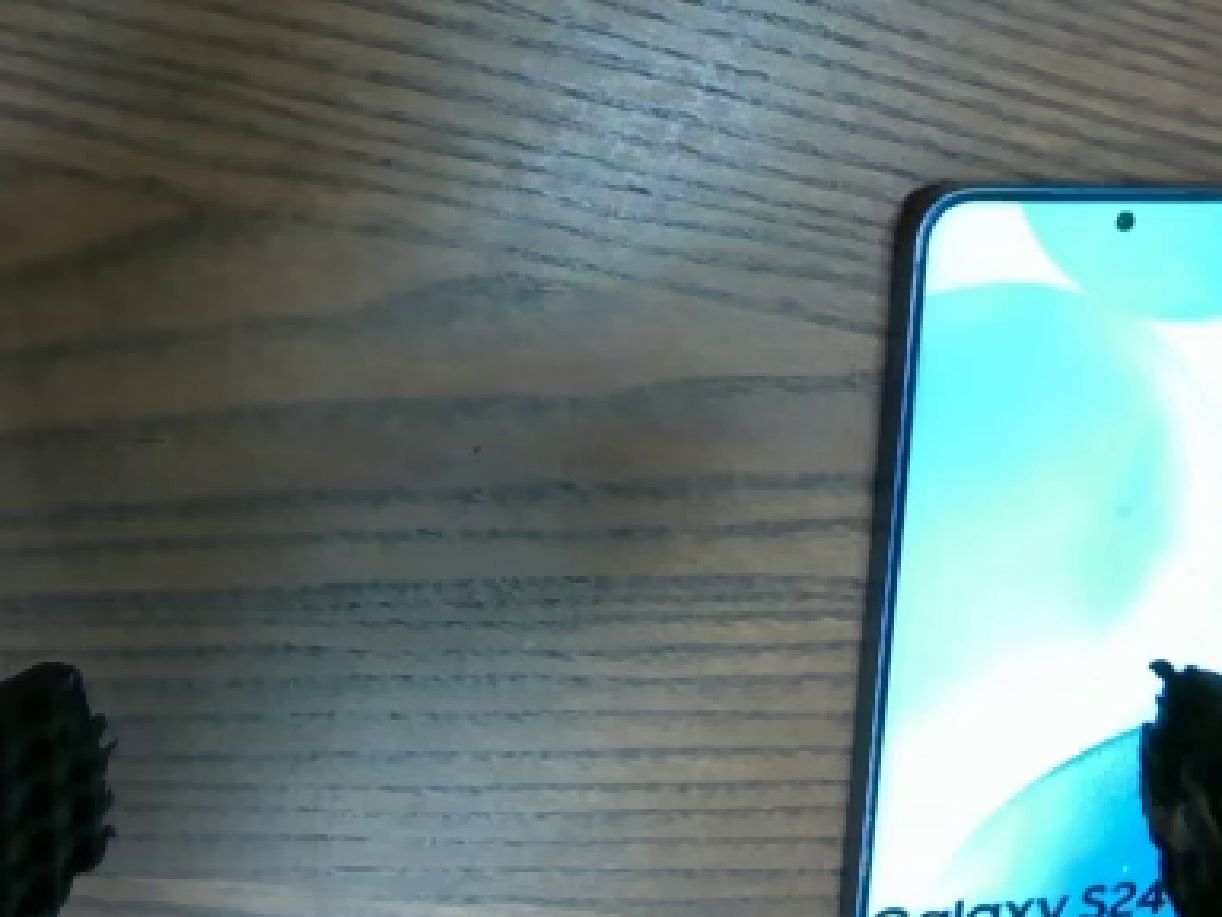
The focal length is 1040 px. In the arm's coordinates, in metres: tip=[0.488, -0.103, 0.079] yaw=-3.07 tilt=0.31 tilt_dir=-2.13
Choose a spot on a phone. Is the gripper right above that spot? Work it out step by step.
Phone: at (1099, 300)
Spot straight below the gripper: (501, 461)
Gap right in the image: about 0.100 m
Gap up in the image: about 0.027 m
Image right, in the arm's axes = (cos(yaw), sin(yaw)) = (cos(-3.07), sin(-3.07)) = (-0.997, -0.072)
Image up, in the arm's axes = (-sin(yaw), cos(yaw)) = (0.072, -0.997)
Move = gap right * image right + gap up * image up = 0.100 * (-0.997, -0.072) + 0.027 * (0.072, -0.997) = (-0.098, -0.034) m
Target = tip + move = (0.488, -0.103) + (-0.098, -0.034) = (0.390, -0.137) m
Distance to move = sqrt((-0.098)^2 + (-0.034)^2) = 0.104 m
Lined up (within 0.02 m)? 0.104 >= 0.02, so no
